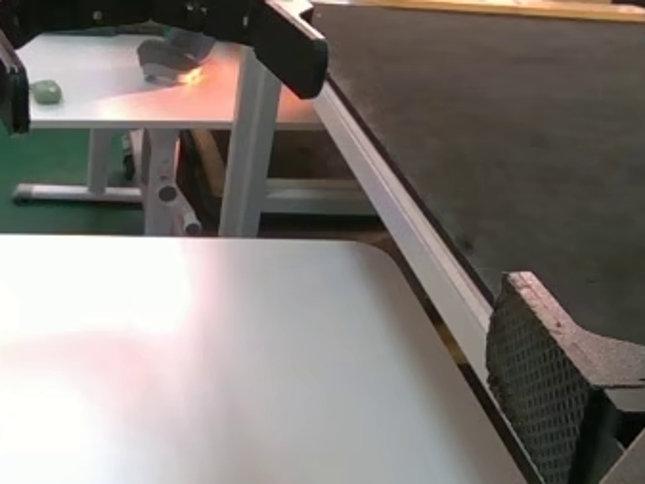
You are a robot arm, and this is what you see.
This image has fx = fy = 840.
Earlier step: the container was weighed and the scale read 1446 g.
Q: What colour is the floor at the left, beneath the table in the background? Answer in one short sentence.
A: The floor there is green.
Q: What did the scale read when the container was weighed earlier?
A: It read 1446 g.
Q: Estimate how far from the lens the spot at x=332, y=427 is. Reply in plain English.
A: 30.1 in.
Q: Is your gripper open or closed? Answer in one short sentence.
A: Your gripper is open.
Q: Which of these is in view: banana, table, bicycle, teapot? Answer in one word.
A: Table
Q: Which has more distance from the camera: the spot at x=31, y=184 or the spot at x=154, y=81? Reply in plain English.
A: The spot at x=31, y=184.
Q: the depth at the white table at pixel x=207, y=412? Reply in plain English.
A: It's roughly 29.8 in from the lens.
